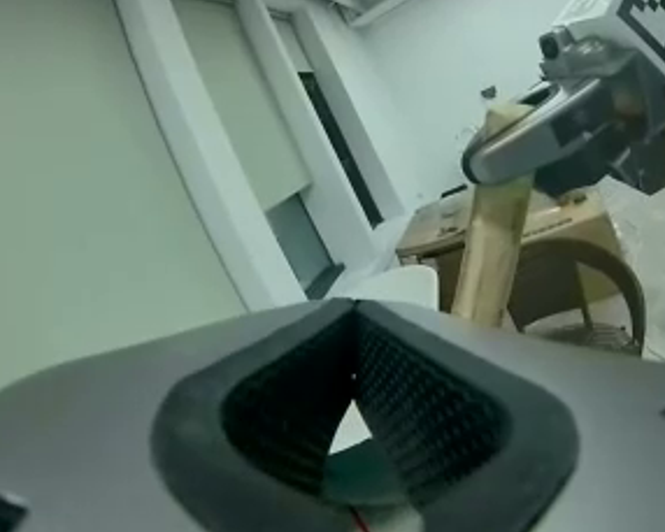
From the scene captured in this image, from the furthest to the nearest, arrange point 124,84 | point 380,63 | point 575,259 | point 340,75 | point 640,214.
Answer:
point 380,63
point 340,75
point 640,214
point 124,84
point 575,259

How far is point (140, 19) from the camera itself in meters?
1.257

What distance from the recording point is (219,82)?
1.842 metres

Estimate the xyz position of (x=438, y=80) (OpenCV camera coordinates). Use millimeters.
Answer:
(1164, -1955, 3305)

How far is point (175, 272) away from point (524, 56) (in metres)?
3.644

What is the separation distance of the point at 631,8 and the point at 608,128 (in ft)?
0.249

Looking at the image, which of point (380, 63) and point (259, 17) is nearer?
point (259, 17)

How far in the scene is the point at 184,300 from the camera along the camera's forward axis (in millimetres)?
1423

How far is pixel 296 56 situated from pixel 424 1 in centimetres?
177.1

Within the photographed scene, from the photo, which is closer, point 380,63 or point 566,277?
point 566,277

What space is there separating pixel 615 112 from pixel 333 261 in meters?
2.471

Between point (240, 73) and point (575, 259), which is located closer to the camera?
point (575, 259)

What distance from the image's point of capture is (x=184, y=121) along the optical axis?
139.1 cm

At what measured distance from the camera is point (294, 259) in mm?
2287

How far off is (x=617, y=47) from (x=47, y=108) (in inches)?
61.96

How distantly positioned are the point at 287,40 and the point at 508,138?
2986mm

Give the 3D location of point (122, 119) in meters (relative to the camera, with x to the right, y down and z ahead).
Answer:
(-0.919, -0.562, 1.296)

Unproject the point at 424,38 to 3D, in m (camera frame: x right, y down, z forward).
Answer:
(1.015, -2.419, 3.160)

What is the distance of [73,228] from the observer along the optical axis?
3.591 feet

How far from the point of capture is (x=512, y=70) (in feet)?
9.683

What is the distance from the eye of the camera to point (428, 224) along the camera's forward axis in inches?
85.81

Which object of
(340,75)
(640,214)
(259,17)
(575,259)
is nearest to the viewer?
(575,259)

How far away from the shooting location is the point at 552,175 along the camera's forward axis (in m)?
0.209
